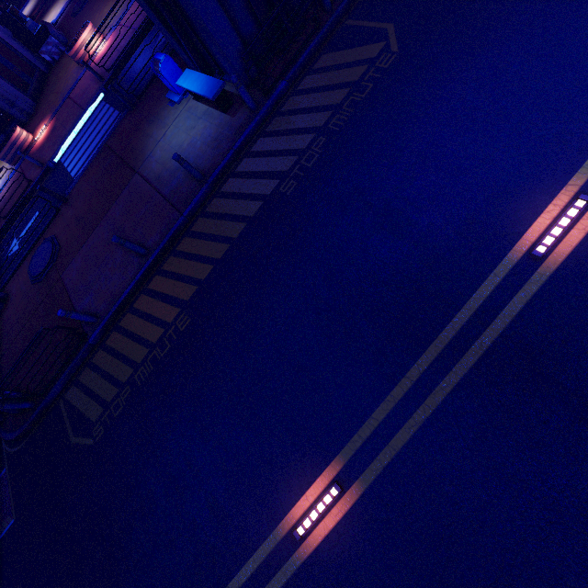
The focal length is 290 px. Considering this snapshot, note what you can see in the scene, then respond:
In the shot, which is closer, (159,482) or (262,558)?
(262,558)

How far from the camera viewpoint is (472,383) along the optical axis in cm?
467

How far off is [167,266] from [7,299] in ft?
31.6

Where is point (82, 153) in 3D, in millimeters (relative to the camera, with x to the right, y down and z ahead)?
(-10315, -6825, 14320)

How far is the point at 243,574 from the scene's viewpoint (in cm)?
539

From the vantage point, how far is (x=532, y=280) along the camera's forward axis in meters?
4.71

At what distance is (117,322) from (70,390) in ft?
8.74

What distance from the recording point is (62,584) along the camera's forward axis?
721 centimetres

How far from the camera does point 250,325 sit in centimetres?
692

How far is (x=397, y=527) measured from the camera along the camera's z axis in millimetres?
4574

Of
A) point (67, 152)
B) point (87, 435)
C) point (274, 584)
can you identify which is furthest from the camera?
point (67, 152)

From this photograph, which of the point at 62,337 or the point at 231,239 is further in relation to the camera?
the point at 62,337

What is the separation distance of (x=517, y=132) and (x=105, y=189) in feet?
43.8

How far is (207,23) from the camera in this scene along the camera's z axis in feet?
25.5

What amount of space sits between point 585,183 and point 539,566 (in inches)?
221

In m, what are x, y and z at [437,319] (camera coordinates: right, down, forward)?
(2.53, 0.44, 5.17)

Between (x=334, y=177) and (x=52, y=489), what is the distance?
37.8 feet

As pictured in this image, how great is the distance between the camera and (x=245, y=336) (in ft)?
22.6

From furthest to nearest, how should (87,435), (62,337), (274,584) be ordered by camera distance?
(62,337), (87,435), (274,584)

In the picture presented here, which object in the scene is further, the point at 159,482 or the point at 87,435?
the point at 87,435

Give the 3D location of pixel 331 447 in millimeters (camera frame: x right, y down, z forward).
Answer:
(676, 2797, 5344)

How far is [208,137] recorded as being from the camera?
9586mm

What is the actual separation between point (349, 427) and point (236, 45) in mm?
10459
